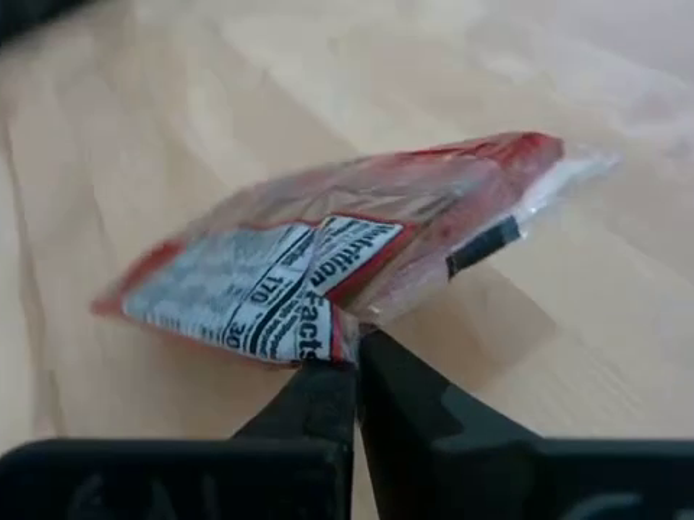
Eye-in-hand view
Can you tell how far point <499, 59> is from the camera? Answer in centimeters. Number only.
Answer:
27.9
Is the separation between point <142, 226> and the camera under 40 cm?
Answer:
Yes
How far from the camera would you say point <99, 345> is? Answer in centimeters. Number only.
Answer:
21.3
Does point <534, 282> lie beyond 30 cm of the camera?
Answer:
No
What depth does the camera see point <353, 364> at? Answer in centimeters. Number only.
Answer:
8.3
